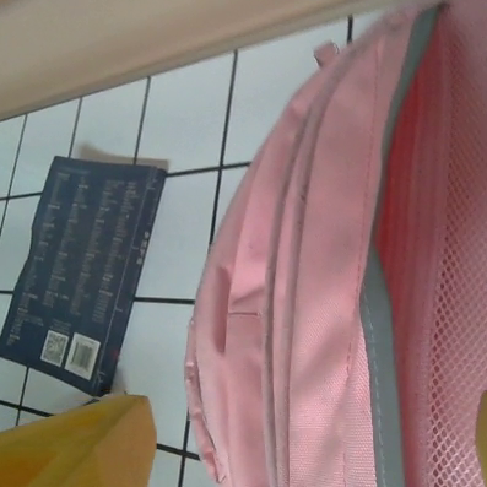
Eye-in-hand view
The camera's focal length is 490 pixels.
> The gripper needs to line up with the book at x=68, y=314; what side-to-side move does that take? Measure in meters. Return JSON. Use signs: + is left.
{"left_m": 0.198}
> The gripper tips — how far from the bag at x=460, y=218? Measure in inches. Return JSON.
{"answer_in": 3.1}
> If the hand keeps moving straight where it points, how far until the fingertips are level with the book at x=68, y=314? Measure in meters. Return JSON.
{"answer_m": 0.260}
